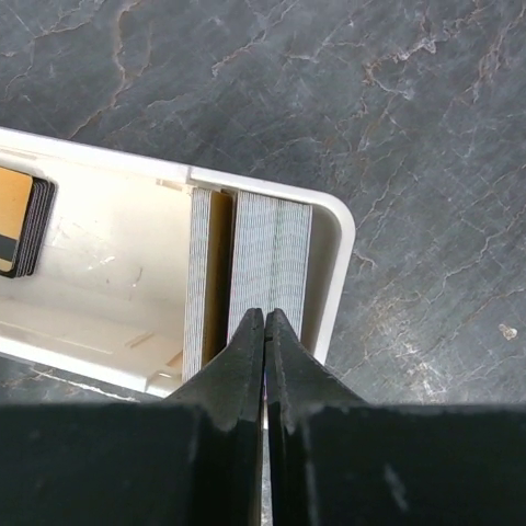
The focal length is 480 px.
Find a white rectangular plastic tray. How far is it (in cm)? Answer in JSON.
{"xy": [83, 318], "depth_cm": 25.9}
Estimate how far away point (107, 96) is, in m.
0.259
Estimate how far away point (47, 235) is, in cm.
26.6
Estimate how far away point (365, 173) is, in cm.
24.3
